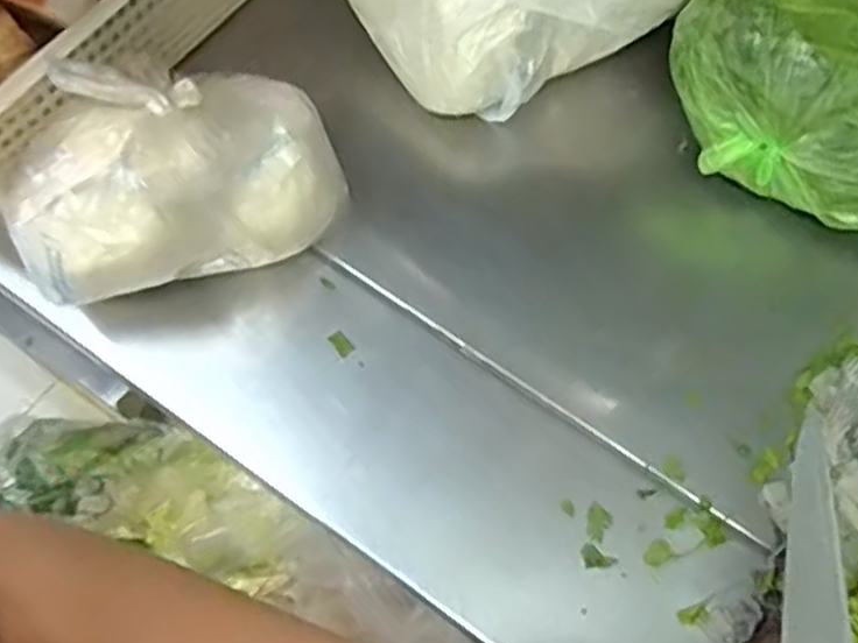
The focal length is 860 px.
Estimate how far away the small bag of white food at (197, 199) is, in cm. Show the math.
Opposite edges: (5, 196), (349, 196)
Physical span ~ 22.1 cm
Span in pixels = 349 - 5 = 344 px
Depth = focal length * physical span / span in pixels = 860 * 22.1 / 344 = 55.2 cm
